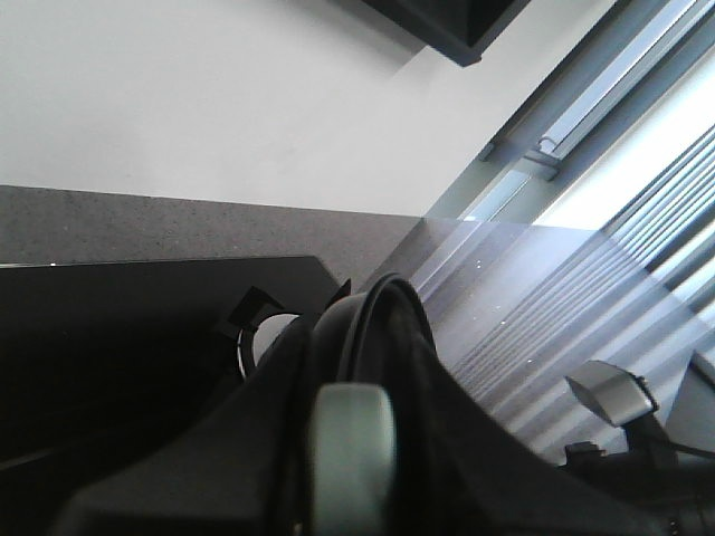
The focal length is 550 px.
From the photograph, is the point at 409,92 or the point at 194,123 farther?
the point at 409,92

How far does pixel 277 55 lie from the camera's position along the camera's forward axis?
57.5cm

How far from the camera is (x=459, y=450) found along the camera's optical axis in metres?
0.07

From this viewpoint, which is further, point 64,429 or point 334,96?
point 334,96

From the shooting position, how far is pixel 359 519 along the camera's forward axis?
8.1cm

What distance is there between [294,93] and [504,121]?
0.55 m

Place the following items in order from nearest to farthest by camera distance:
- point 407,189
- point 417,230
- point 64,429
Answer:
point 64,429
point 407,189
point 417,230

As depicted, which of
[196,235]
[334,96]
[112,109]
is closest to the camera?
[112,109]

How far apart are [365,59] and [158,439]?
1.568ft

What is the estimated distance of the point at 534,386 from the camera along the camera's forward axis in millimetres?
890

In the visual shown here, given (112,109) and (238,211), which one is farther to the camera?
(238,211)

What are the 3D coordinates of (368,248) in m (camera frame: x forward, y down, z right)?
(0.892, 0.008, 0.016)

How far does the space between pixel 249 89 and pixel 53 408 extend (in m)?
0.36

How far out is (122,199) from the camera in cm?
59.9

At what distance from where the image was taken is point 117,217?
574 millimetres

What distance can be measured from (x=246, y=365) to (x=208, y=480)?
0.42 m

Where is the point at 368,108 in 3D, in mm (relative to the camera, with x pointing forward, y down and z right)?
(747, -183, 13)

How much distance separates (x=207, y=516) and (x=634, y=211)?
2879 mm

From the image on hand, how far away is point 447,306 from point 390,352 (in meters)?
0.80

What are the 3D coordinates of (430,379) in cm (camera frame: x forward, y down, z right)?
(10.0, 2.5, 1.3)

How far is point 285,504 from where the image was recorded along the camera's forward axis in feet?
0.25

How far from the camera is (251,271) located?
25.33 inches

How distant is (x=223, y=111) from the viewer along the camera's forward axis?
59.0cm
